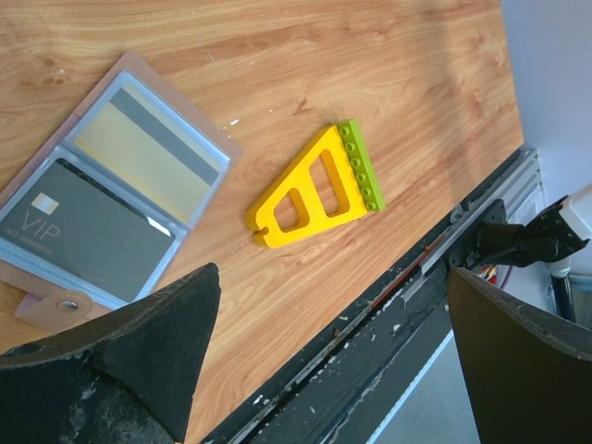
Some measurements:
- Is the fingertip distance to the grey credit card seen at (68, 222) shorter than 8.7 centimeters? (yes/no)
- no
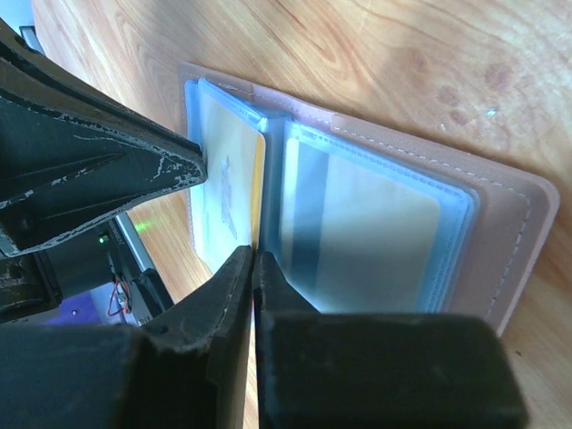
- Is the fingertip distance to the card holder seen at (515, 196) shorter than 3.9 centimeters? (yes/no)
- no
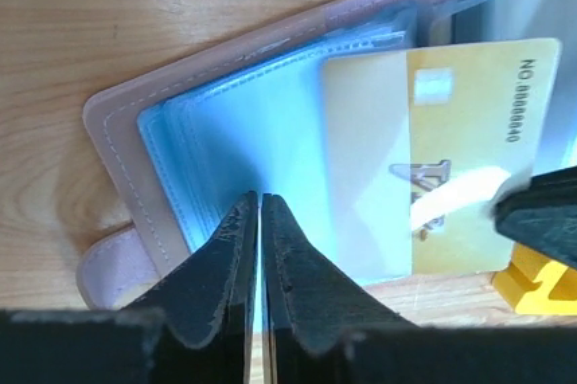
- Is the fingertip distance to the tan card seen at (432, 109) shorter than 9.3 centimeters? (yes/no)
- yes
